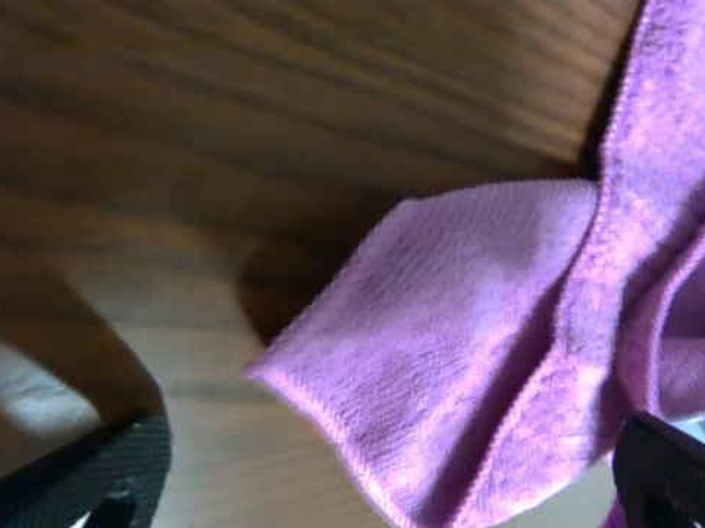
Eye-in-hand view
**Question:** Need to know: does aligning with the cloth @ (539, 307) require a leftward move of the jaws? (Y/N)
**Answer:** N

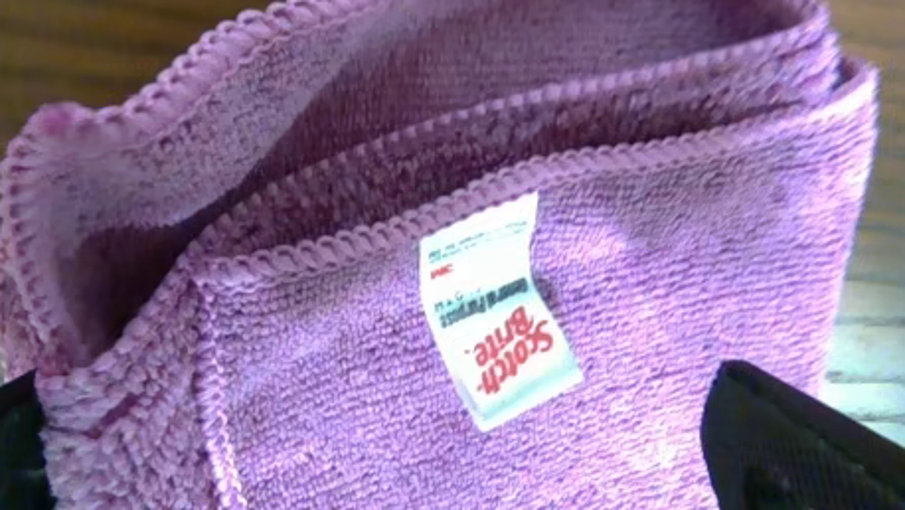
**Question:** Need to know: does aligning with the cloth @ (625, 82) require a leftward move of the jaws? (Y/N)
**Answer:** N

